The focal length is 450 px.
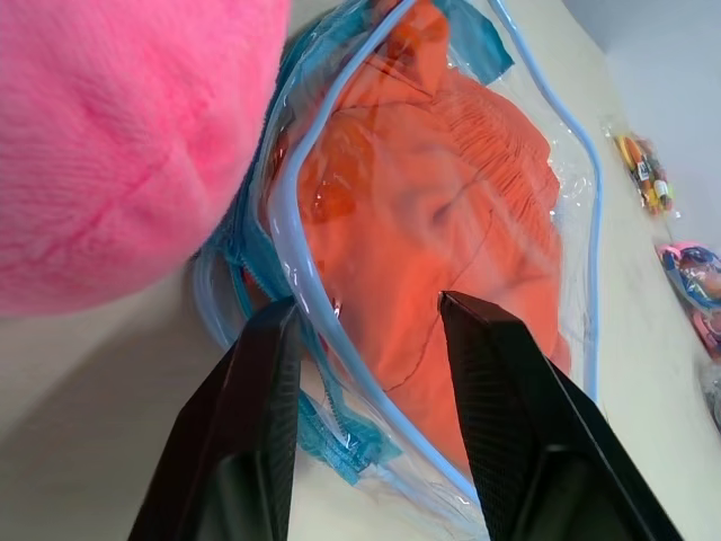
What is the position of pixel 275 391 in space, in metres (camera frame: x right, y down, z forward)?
(-0.012, 0.018, 0.066)

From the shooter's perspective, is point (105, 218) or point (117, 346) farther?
point (117, 346)

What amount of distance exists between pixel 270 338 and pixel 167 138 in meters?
0.036

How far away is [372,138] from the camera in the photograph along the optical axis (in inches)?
5.71

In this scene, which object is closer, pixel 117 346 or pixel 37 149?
pixel 37 149

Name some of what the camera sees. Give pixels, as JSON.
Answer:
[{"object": "clear plastic pouch", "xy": [295, 241]}]

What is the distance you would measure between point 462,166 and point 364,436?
109 millimetres

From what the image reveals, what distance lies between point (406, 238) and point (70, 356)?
0.092 m

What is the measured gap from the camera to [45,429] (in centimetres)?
9.4

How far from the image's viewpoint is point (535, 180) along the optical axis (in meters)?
0.212

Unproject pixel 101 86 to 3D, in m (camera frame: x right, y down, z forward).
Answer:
(-0.033, -0.024, 0.056)

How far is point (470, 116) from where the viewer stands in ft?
0.623

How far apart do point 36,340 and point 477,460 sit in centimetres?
9.8

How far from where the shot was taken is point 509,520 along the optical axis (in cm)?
6.7

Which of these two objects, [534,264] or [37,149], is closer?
[37,149]

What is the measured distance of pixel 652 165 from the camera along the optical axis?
0.613 meters

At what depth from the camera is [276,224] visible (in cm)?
9.8

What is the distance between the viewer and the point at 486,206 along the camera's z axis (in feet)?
0.575
